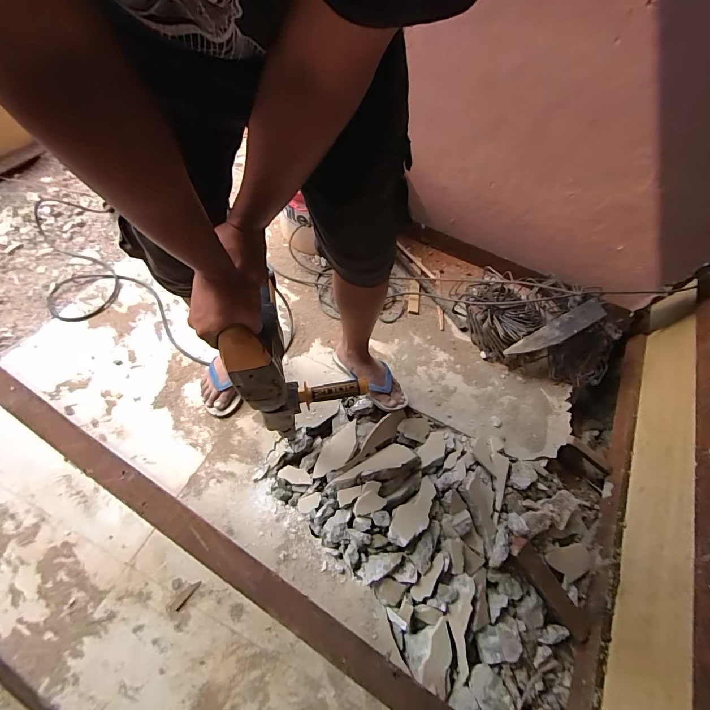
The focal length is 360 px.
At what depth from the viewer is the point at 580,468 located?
3.551ft

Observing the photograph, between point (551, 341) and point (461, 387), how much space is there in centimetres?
27.5

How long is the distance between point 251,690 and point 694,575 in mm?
860

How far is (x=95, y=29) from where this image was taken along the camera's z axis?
229mm

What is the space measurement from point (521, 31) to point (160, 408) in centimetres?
121.2

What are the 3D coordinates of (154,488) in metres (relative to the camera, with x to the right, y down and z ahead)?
(-0.331, 0.220, 0.597)

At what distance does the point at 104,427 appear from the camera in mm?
874

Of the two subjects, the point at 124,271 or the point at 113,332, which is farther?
the point at 124,271

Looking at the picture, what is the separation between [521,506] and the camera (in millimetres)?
870

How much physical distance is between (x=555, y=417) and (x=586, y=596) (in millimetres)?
430

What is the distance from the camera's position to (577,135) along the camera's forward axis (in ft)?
2.885

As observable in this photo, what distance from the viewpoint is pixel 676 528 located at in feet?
2.568

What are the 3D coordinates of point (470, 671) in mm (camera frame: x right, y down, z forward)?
(225, 620, 709)

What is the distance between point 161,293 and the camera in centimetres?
111.4

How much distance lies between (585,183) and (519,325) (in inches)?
15.78

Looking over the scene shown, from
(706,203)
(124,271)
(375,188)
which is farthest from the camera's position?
(124,271)

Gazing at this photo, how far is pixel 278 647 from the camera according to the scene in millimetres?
701

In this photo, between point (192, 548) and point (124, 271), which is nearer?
point (192, 548)

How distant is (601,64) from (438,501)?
1021 mm

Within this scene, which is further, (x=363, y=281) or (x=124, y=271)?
(x=124, y=271)

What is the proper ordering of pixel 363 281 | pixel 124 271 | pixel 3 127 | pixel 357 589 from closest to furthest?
1. pixel 363 281
2. pixel 357 589
3. pixel 124 271
4. pixel 3 127

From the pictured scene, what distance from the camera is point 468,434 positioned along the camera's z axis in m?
0.967

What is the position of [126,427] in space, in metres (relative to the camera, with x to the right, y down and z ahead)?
(-0.554, 0.176, 0.879)
